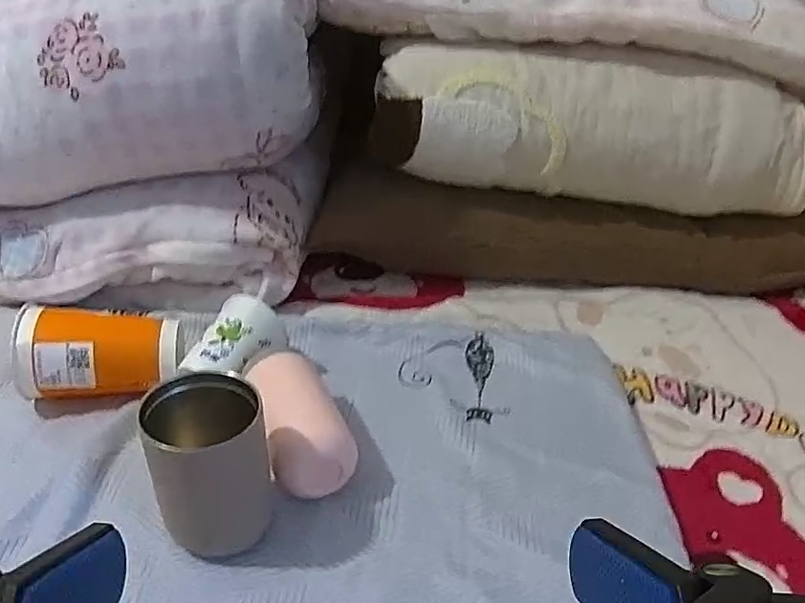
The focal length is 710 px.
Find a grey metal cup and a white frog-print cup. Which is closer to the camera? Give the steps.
Grey metal cup: at (201, 422), depth ≈ 44.1 cm
White frog-print cup: at (249, 328), depth ≈ 56.3 cm
Depths: 44.1 < 56.3
Closer to the camera: grey metal cup
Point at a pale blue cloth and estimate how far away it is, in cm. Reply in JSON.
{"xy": [408, 599], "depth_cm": 43.0}
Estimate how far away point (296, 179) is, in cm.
74.8
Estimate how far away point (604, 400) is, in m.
0.58
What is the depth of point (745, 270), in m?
0.71
